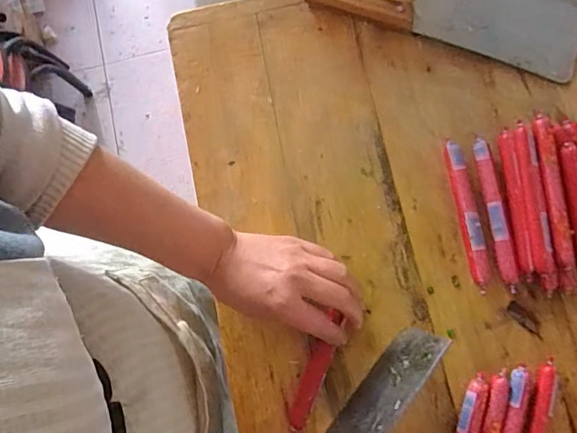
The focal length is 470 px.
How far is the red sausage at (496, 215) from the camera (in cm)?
43.5
